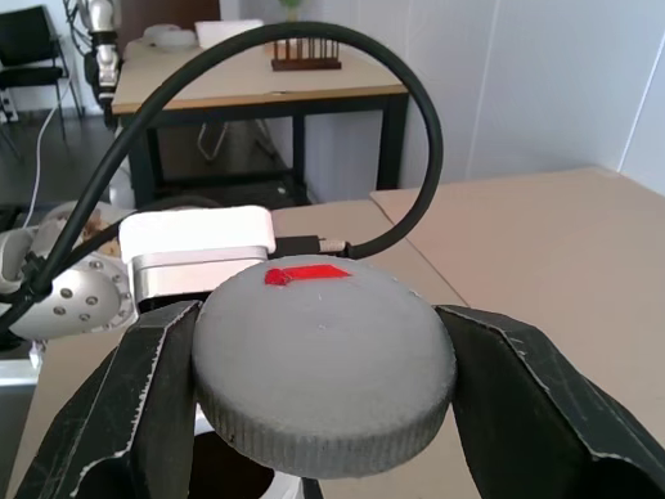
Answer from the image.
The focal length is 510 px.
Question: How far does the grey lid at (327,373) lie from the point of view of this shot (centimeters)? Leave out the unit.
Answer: 8.4

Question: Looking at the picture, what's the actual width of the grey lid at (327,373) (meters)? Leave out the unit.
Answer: 0.045

